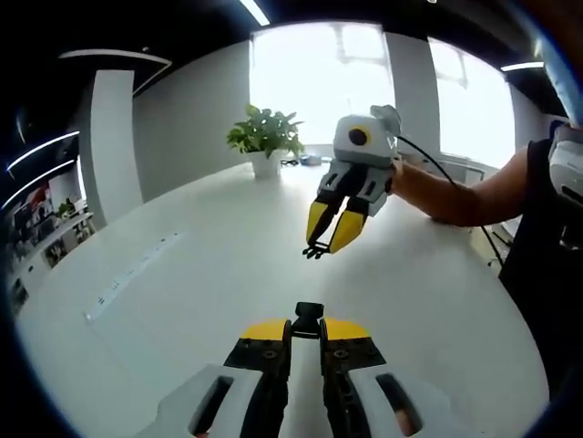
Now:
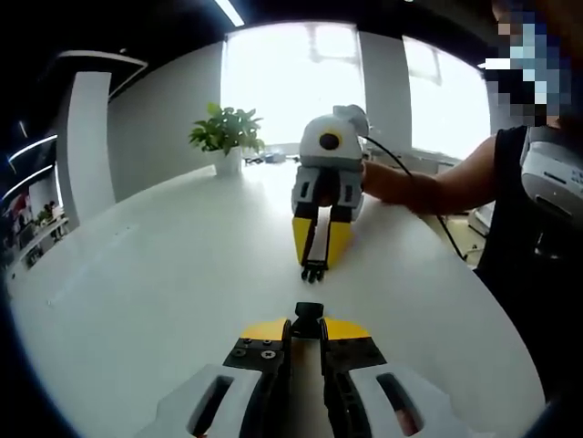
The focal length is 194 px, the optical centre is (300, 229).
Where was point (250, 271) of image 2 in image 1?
[340, 289]
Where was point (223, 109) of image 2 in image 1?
[261, 111]
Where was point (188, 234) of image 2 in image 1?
[254, 246]
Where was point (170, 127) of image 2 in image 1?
[198, 125]
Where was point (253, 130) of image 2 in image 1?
[293, 133]
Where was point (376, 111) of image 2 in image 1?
[405, 114]
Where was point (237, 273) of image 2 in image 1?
[327, 291]
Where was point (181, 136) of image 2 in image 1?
[212, 136]
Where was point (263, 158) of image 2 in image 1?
[299, 160]
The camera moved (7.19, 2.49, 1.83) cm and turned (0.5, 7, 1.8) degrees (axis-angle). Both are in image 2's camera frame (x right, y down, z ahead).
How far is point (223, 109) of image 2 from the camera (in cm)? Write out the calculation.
Same point in image 1: (261, 111)
Lens distortion: too large to triangulate
Depth ≈ 76.4 cm
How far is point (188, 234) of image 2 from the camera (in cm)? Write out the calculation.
Same point in image 1: (254, 246)
Lens distortion: too large to triangulate
Depth ≈ 27.4 cm
